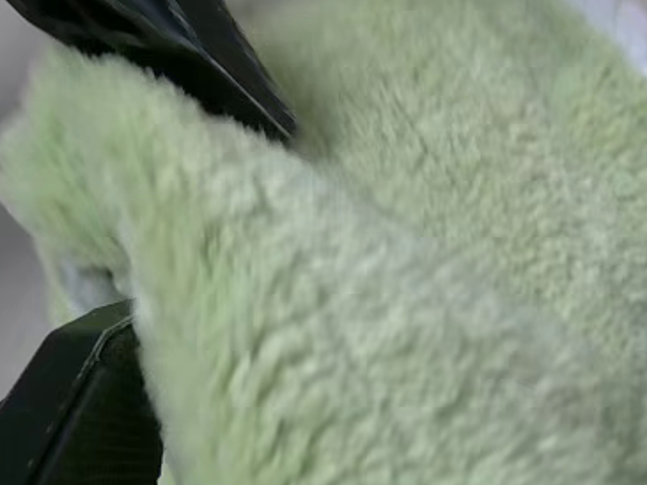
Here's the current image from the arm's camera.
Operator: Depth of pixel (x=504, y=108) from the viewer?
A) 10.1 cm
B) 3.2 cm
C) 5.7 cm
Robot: A)
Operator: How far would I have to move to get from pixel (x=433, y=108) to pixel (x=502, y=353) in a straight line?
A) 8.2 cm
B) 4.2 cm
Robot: B)
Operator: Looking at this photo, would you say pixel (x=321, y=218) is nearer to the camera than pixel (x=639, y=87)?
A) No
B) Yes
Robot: B)
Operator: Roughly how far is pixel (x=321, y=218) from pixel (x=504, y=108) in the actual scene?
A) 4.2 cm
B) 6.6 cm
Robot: A)
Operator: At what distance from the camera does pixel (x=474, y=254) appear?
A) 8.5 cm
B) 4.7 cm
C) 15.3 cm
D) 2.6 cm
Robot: A)
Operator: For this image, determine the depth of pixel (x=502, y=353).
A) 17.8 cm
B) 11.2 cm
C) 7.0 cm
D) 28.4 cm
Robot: C)
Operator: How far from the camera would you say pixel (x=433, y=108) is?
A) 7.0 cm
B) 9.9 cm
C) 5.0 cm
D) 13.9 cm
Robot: B)
